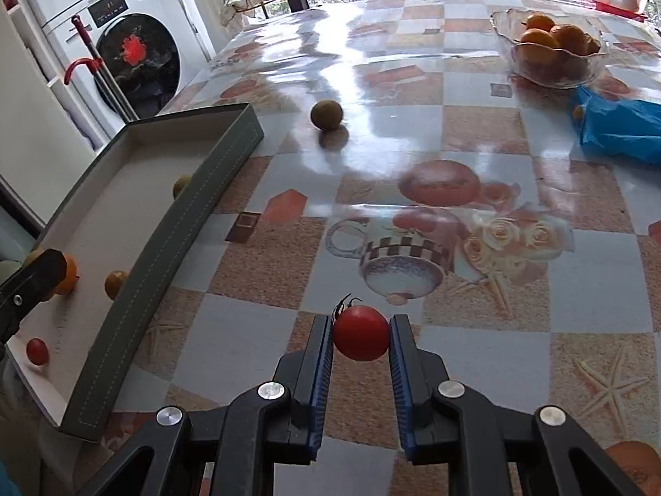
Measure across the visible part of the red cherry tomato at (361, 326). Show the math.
True size ≈ 2.0 cm
Edge pixels: (361, 305), (361, 361)
Apparent size = 361 − 305 = 56 px
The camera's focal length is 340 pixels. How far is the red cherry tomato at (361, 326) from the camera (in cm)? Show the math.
Distance from the camera = focal length × true size ÷ apparent size = 340 × 2.0 ÷ 56 = 12.1 cm
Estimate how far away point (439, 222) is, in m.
0.195
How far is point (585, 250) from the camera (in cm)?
16.3
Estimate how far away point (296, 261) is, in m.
0.201
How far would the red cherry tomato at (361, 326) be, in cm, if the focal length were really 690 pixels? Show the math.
Distance from the camera = focal length × true size ÷ apparent size = 690 × 2.0 ÷ 56 = 24.6 cm
